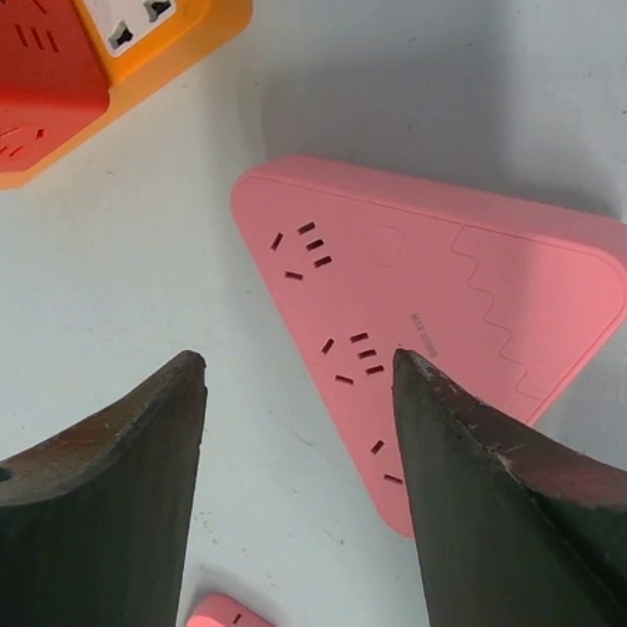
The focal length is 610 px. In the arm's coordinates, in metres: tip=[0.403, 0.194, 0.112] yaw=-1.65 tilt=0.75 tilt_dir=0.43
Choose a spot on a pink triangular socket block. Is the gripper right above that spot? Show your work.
Pink triangular socket block: at (459, 304)
Going straight down, the gripper lands at: (373, 303)
Error right in the picture ≈ 0.029 m
Error up in the picture ≈ 0.003 m
Picture right, in the arm's axes = (cos(yaw), sin(yaw)) = (cos(-1.65), sin(-1.65)) = (-0.079, -0.997)
Picture up, in the arm's axes = (-sin(yaw), cos(yaw)) = (0.997, -0.079)
Move = error right × picture right + error up × picture up = 0.029 × (-0.079, -0.997) + 0.003 × (0.997, -0.079) = (0.001, -0.029) m
Goal = tip + move = (0.403, 0.194) + (0.001, -0.029) = (0.404, 0.165) m
Length of the move = √(0.001² + (-0.029)²) = 0.029 m
Lined up (within 0.02 m)? 0.029 ≥ 0.02, so no
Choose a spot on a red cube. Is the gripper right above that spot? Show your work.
Red cube: at (2, 51)
Going straight down, the gripper lands at: (373, 303)
Error right in the picture ≈ -0.107 m
Error up in the picture ≈ 0.080 m
Picture right, in the arm's axes = (cos(yaw), sin(yaw)) = (cos(-1.65), sin(-1.65)) = (-0.079, -0.997)
Picture up, in the arm's axes = (-sin(yaw), cos(yaw)) = (0.997, -0.079)
Move = error right × picture right + error up × picture up = -0.107 × (-0.079, -0.997) + 0.080 × (0.997, -0.079) = (0.088, 0.100) m
Goal = tip + move = (0.403, 0.194) + (0.088, 0.100) = (0.491, 0.294) m
Length of the move = √(0.088² + 0.100²) = 0.133 m
Lined up (within 0.02 m)? 0.133 ≥ 0.02, so no
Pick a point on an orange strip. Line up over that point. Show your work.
Orange strip: at (149, 9)
Going straight down, the gripper lands at: (373, 303)
Error right in the picture ≈ -0.086 m
Error up in the picture ≈ 0.098 m
Picture right, in the arm's axes = (cos(yaw), sin(yaw)) = (cos(-1.65), sin(-1.65)) = (-0.079, -0.997)
Picture up, in the arm's axes = (-sin(yaw), cos(yaw)) = (0.997, -0.079)
Move = error right × picture right + error up × picture up = -0.086 × (-0.079, -0.997) + 0.098 × (0.997, -0.079) = (0.104, 0.078) m
Goal = tip + move = (0.403, 0.194) + (0.104, 0.078) = (0.507, 0.272) m
Length of the move = √(0.104² + 0.078²) = 0.130 m
Lined up already (within 0.02 m)? 0.130 ≥ 0.02, so no
